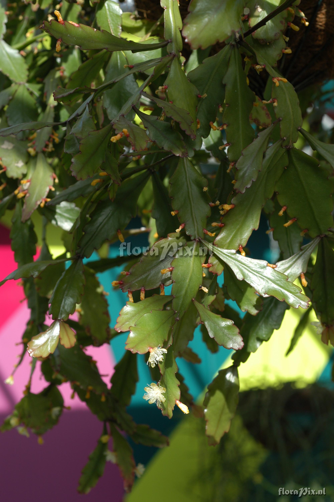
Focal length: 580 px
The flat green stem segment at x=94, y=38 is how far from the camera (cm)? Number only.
49.4
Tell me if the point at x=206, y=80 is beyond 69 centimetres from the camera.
No
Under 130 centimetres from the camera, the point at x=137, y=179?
Yes
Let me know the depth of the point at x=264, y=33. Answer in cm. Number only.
48.2
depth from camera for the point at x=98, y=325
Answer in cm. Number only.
62.0
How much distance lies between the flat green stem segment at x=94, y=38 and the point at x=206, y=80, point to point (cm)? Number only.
10.2
